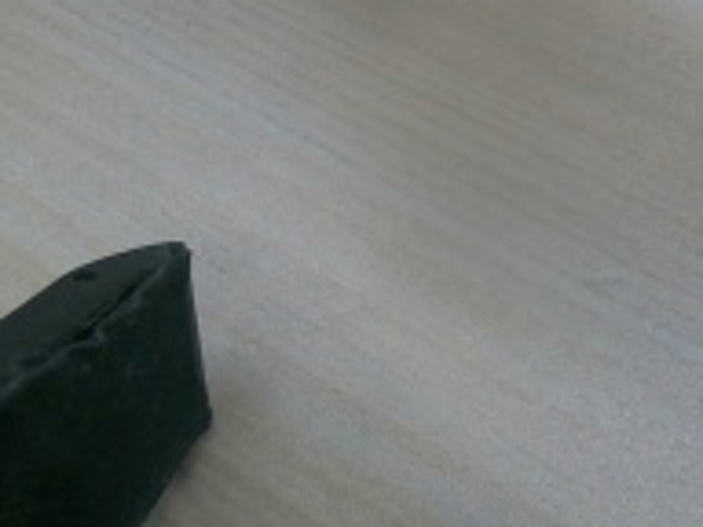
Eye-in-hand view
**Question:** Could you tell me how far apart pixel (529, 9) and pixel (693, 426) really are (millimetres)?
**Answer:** 69 mm

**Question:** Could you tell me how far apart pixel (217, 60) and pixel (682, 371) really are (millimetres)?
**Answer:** 83 mm

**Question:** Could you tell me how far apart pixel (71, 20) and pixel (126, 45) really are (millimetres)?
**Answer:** 11 mm

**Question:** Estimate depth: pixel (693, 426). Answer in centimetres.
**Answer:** 9 cm

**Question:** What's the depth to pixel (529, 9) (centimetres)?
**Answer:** 12 cm

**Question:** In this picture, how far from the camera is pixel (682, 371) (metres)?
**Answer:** 0.10 m

